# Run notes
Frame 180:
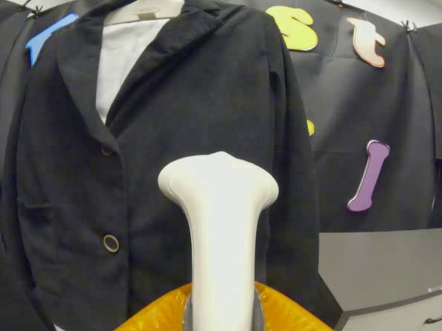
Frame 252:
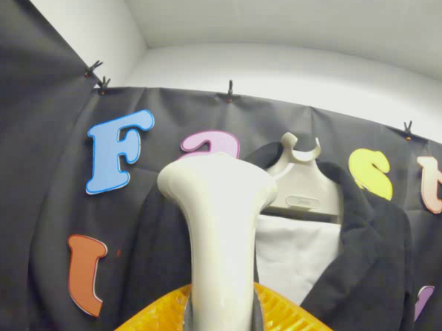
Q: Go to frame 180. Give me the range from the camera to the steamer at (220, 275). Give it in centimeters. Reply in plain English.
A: From the look of it, the steamer at (220, 275) is 10.8 cm from the camera.
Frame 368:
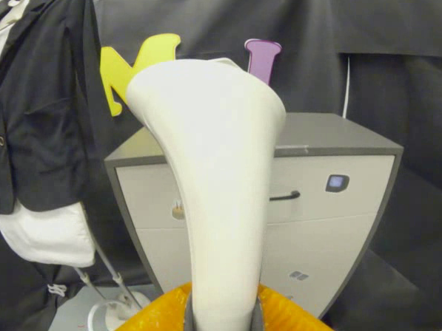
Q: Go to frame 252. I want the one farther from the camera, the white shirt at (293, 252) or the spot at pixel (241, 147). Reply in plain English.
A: Seen from the camera, of the white shirt at (293, 252) and the spot at pixel (241, 147) the further one is the spot at pixel (241, 147).
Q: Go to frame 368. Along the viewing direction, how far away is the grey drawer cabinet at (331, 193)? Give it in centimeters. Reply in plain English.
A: The grey drawer cabinet at (331, 193) sits 39.6 cm from the camera.
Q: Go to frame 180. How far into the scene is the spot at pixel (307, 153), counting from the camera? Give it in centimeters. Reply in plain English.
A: The depth of the spot at pixel (307, 153) is 30.4 cm.
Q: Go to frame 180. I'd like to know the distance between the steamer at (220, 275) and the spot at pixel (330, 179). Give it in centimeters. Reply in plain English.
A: The distance from the steamer at (220, 275) to the spot at pixel (330, 179) is 72.8 cm.
